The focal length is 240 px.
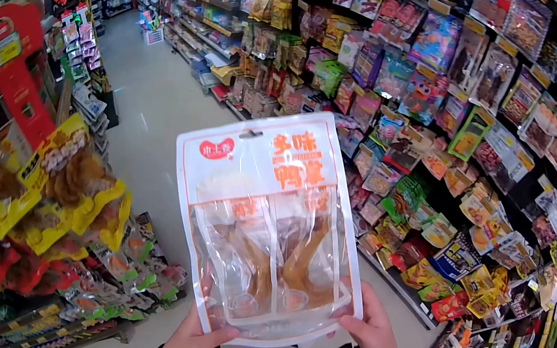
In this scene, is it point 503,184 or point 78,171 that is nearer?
point 78,171

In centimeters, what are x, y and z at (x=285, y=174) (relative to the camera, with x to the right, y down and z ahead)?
(0.8, 0.1, 26.6)

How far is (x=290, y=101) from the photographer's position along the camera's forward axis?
1622 mm

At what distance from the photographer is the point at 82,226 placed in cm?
37.9

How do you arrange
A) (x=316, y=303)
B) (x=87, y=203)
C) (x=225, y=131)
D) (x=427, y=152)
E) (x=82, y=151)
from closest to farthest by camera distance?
(x=316, y=303), (x=225, y=131), (x=82, y=151), (x=87, y=203), (x=427, y=152)

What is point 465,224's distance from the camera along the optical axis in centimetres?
104.0

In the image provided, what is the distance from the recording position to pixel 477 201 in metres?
0.799

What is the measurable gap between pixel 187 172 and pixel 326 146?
0.166 m

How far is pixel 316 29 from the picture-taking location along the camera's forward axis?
1.259 m

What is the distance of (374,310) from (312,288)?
0.089 metres

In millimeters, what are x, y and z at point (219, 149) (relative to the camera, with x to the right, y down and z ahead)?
(-69, -28, 274)

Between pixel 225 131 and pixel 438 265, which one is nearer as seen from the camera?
pixel 225 131

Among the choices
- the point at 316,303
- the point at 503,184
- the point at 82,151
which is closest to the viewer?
the point at 316,303

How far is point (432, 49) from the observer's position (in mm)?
723

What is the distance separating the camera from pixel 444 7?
55.3 centimetres

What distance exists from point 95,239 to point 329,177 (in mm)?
607

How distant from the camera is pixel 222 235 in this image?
9.91 inches

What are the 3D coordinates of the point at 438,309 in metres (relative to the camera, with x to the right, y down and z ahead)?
(1.014, 0.862, 1.095)

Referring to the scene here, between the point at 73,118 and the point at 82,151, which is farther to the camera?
the point at 82,151

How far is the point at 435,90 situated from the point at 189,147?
102.8 cm

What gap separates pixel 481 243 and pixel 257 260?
114.7 cm

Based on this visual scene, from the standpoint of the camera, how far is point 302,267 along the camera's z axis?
9.74 inches

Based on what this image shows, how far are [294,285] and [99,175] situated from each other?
1.382 ft
